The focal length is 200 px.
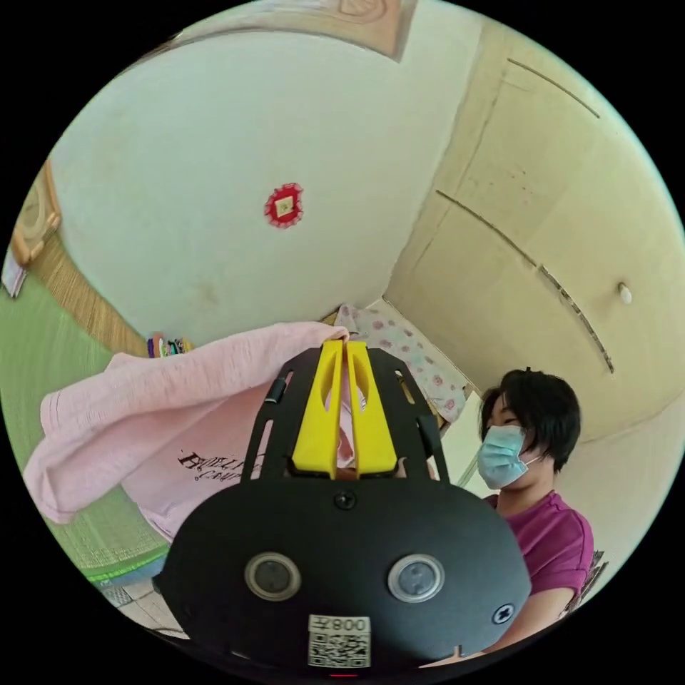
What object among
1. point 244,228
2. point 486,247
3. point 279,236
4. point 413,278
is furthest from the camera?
point 413,278

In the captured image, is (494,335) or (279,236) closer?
(279,236)

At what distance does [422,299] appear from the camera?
2.83 metres

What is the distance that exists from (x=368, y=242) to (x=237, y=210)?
4.847 ft

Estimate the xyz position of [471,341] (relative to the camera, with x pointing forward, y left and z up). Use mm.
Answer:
(2570, -1794, 108)

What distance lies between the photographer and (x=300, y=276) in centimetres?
173.3

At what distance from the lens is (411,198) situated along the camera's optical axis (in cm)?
182.9

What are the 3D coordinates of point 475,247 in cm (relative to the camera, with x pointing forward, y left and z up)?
(189.7, -151.9, 119.9)

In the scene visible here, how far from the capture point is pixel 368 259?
2299 millimetres

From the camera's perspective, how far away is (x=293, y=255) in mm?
1496

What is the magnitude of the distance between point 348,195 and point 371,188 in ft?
0.87

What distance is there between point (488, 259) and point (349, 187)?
1.75 m

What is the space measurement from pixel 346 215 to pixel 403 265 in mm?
1495

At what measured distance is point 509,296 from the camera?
187.6 cm

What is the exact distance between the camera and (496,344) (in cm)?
228.1

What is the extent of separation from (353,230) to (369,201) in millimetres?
322

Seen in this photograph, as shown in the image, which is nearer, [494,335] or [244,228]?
[244,228]

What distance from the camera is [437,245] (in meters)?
2.23

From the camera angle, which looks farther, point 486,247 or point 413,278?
point 413,278

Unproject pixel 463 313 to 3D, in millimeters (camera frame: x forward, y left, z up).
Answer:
(2455, -1596, 483)

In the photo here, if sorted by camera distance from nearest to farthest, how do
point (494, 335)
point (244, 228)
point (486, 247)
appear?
point (244, 228) → point (486, 247) → point (494, 335)

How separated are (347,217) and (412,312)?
1950mm

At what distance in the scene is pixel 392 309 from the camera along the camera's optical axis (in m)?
3.27
